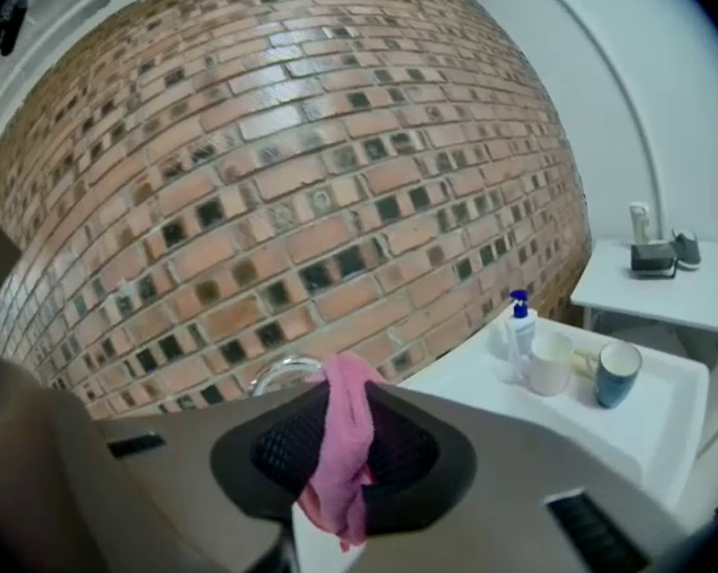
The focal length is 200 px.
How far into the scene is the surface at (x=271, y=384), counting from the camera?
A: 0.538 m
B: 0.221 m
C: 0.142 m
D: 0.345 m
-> D: 0.345 m
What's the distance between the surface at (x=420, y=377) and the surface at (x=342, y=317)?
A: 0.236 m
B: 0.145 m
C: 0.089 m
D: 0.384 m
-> A: 0.236 m
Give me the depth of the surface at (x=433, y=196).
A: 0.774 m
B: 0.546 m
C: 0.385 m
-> C: 0.385 m
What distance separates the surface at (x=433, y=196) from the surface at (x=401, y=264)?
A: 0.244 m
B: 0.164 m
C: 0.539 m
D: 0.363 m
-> B: 0.164 m
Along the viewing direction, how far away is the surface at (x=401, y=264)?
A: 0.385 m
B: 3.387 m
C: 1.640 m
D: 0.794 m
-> A: 0.385 m
